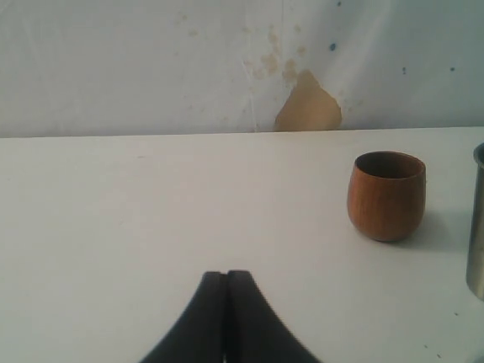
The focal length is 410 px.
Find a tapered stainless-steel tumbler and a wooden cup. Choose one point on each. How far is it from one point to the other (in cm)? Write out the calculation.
Tapered stainless-steel tumbler: pixel (477, 277), depth ≈ 34.7 cm
Wooden cup: pixel (387, 183), depth ≈ 38.1 cm
Offset across the image ≈ 9.9 cm
Depth offset = 38.1 - 34.7 = 3.4 cm
Straight-line distance = sqrt(offset across the image^2 + depth offset^2) = sqrt(9.9^2 + 3.4^2) = 10.5 cm
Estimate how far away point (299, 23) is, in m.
0.637
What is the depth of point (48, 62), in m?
0.724
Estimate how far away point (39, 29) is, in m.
0.698
